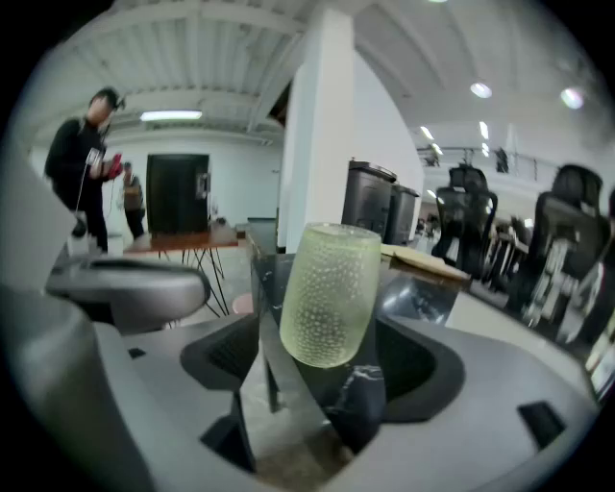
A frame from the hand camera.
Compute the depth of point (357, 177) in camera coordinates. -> 1.019 m
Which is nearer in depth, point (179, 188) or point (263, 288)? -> point (263, 288)
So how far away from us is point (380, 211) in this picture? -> 1.187 m
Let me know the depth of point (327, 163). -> 0.674 m
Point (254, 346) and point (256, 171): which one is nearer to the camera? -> point (254, 346)
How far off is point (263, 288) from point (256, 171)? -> 4.171 m
